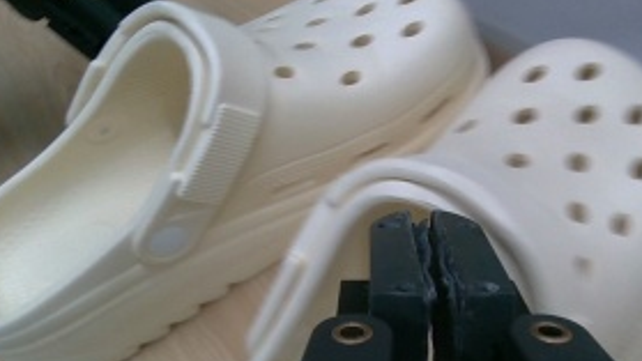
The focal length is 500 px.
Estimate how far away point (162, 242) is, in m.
0.186
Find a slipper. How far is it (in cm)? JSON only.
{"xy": [224, 118], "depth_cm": 17.1}
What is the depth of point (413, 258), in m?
0.088
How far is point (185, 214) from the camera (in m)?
0.184
